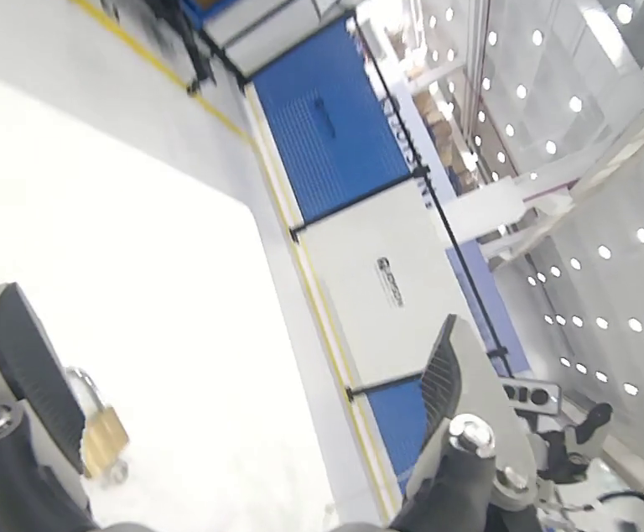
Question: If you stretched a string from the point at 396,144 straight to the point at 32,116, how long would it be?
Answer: 3.21 m.

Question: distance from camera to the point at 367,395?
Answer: 3.23 m.

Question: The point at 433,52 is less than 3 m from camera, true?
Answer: Nope.

